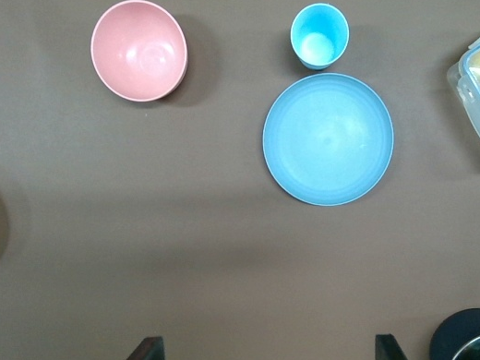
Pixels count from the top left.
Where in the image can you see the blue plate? (328,138)
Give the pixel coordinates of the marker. This image doesn't seem to have a marker in it.
